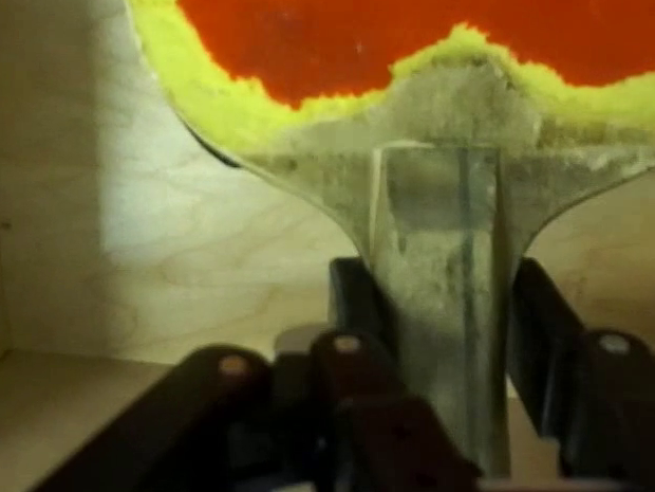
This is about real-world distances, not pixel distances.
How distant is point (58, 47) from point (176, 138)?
0.153 ft

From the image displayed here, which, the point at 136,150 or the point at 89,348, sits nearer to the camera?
the point at 136,150

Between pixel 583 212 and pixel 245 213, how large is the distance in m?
0.11

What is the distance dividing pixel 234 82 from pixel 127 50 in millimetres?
103

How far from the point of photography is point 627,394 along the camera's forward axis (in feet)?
0.36

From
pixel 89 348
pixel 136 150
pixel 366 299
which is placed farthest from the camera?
pixel 89 348

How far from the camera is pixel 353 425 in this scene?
99 millimetres

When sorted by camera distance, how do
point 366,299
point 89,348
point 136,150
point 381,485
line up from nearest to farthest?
point 381,485, point 366,299, point 136,150, point 89,348

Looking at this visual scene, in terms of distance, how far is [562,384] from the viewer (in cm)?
13.5

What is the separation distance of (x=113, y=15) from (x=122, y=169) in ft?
0.17

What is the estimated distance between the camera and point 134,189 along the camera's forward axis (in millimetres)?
258

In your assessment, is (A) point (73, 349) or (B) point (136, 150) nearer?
(B) point (136, 150)

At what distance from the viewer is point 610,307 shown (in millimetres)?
266

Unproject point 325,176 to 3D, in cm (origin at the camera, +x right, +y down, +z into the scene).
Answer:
(0.0, -1.4, 15.7)

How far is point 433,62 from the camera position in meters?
0.15

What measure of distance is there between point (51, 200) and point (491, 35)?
171 mm

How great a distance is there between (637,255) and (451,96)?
0.448ft

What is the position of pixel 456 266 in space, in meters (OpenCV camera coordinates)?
(0.025, 0.004, 0.152)

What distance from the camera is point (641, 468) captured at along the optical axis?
9.3 cm

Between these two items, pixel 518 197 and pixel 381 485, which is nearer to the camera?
pixel 381 485

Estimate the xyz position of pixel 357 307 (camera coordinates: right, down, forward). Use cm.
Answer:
(0.5, 1.1, 14.3)

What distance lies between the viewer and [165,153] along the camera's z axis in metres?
0.25

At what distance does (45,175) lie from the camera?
25.8 centimetres
